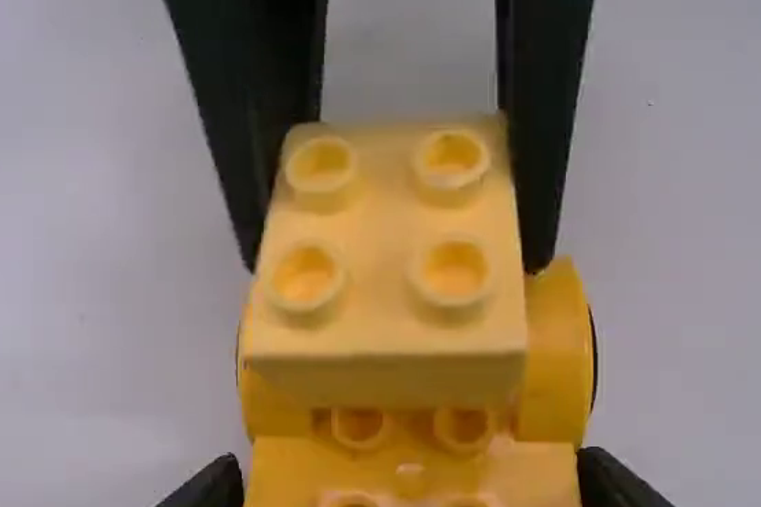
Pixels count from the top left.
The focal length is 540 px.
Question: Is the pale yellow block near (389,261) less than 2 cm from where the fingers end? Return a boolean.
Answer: false

